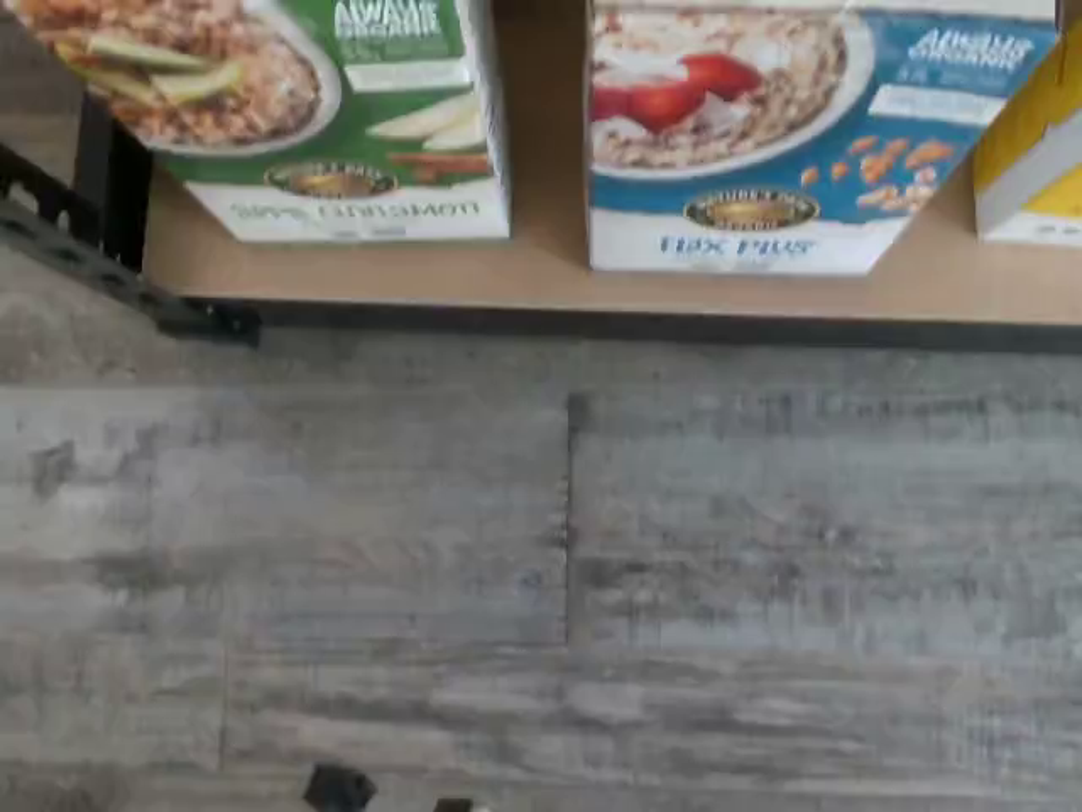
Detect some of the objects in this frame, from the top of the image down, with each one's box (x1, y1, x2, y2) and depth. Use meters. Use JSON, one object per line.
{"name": "blue cereal box", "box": [587, 0, 1057, 276], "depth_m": 0.334}
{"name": "green cereal box", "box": [5, 0, 509, 244], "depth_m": 0.342}
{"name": "yellow box", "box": [974, 22, 1082, 247], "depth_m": 0.412}

